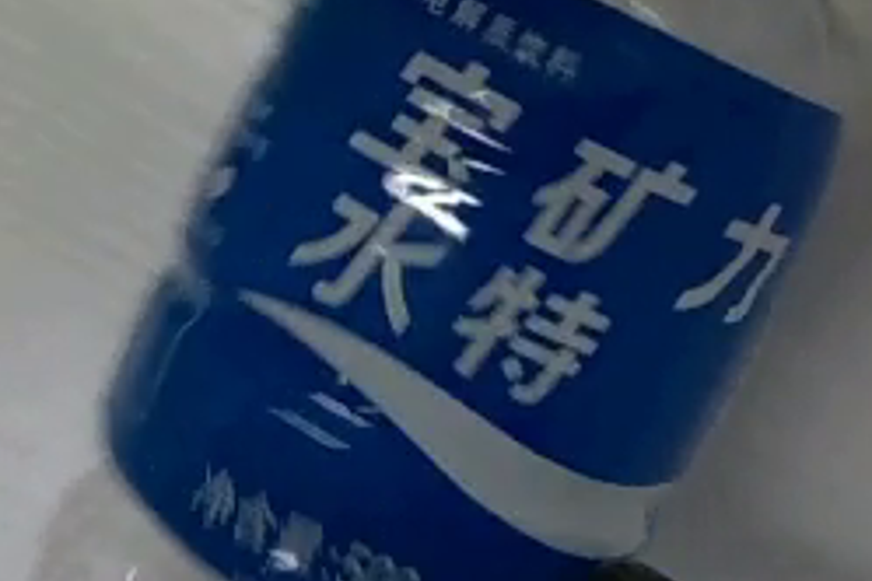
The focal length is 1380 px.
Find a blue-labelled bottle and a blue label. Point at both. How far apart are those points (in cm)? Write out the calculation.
Blue-labelled bottle: at (457, 313), depth ≈ 13.5 cm
Blue label: at (495, 232), depth ≈ 13.3 cm
Offset across the image ≈ 0.8 cm
Depth offset = 13.5 − 13.3 = 0.2 cm
Straight-line distance = √(offset across the image² + depth offset²) = √(0.8² + 0.2²) = 0.8 cm
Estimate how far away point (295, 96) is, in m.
0.146
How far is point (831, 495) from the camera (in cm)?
18.6
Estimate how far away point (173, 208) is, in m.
0.210
